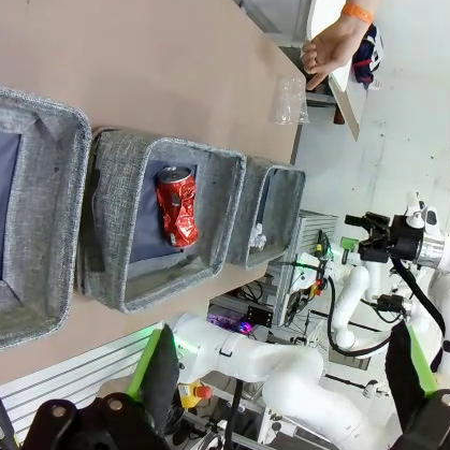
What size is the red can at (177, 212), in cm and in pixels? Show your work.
True size ≈ 12.6 cm
Edges: (175, 166), (179, 246)
Apparent size = √((179 − 175)² + (246 − 166)²) = 80 px
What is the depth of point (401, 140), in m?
3.427
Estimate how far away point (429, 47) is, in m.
2.609
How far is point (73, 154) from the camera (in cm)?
34.2
